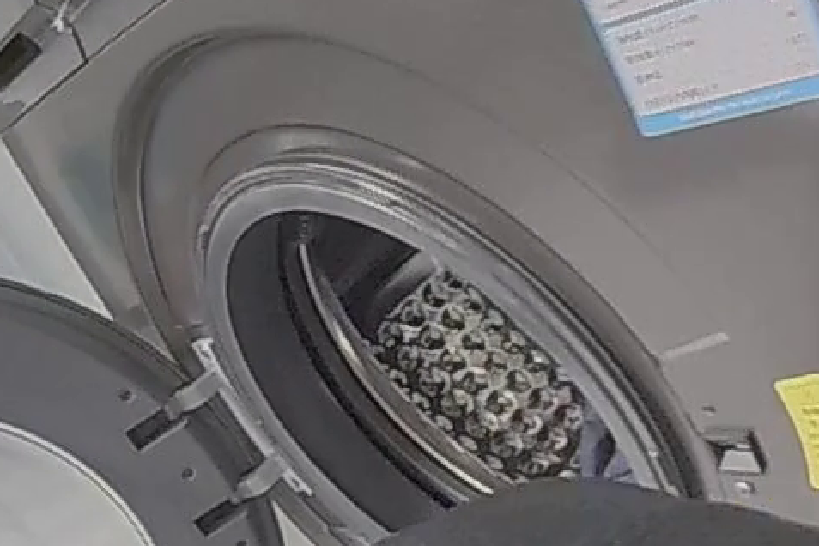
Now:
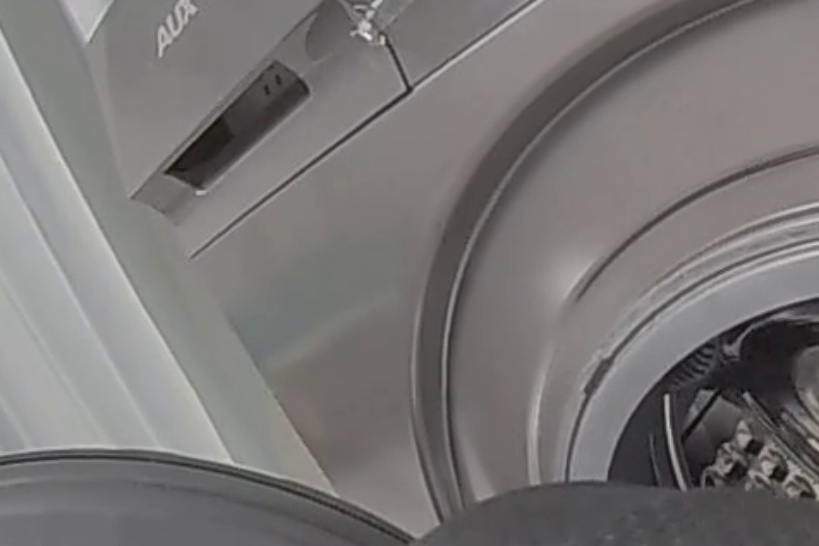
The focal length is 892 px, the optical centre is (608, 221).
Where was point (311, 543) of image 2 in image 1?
[57, 333]
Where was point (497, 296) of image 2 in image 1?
[157, 183]
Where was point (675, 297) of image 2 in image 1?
[227, 201]
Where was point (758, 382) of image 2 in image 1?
hidden
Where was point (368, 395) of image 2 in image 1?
[104, 236]
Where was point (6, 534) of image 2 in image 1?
out of view
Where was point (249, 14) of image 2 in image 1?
out of view
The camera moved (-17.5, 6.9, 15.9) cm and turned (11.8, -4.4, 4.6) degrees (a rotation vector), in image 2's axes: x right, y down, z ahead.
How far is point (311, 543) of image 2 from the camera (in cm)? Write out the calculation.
In image 1: (57, 333)
Lens distortion: too large to triangulate
Estimated depth ≈ 33.9 cm
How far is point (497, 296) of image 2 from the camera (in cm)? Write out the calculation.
In image 1: (157, 183)
Lens distortion: too large to triangulate
Estimated depth ≈ 32.4 cm
